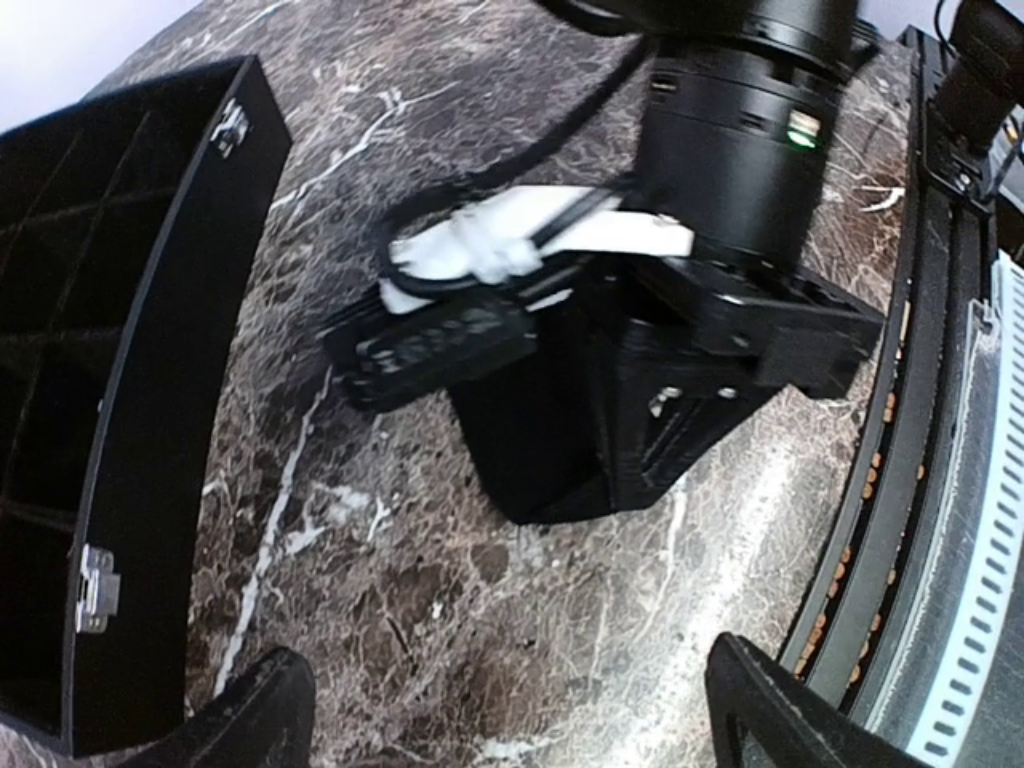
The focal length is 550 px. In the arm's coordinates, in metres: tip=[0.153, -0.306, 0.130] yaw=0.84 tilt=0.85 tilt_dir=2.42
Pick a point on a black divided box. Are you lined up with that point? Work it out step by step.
Black divided box: at (87, 628)
Spot straight below the gripper: (513, 648)
Error right in the picture ~ -0.146 m
Error up in the picture ~ -0.005 m, after correcting for the viewing angle (in raw pixels, the point is above the landing spot)
Picture right, in the arm's axes = (cos(yaw), sin(yaw)) = (cos(0.84), sin(0.84)) = (0.667, 0.745)
Picture up, in the arm's axes = (-sin(yaw), cos(yaw)) = (-0.745, 0.667)
Move = error right * picture right + error up * picture up = -0.146 * (0.667, 0.745) + (-0.005) * (-0.745, 0.667) = (-0.094, -0.112) m
Goal = tip + move = (0.153, -0.306) + (-0.094, -0.112) = (0.059, -0.418) m
Length of the move = sqrt((-0.094)**2 + (-0.112)**2) = 0.146 m
Lined up (within 0.02 m)? 0.146 >= 0.02, so no
